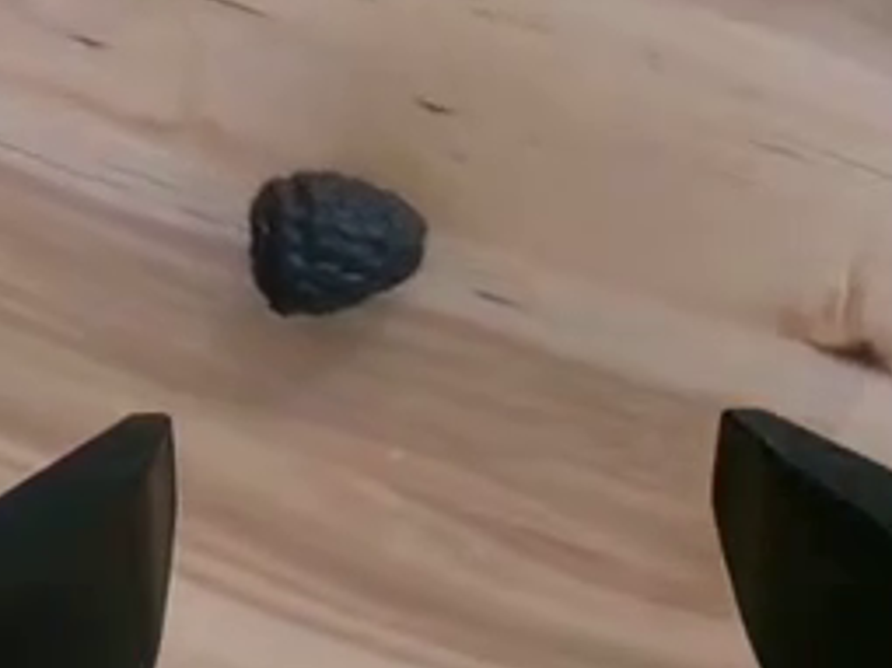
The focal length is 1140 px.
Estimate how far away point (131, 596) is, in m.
0.090
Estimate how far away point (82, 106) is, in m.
0.187
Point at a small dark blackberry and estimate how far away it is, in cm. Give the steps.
Location: (341, 232)
Opposite edges: (253, 243), (425, 243)
Span in the image = 425 - 253 = 172 px
Real span ~ 2.6 cm
Depth = focal length * real span / span in the image = 1140 * 2.6 / 172 = 17.2 cm
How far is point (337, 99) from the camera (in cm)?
18.2
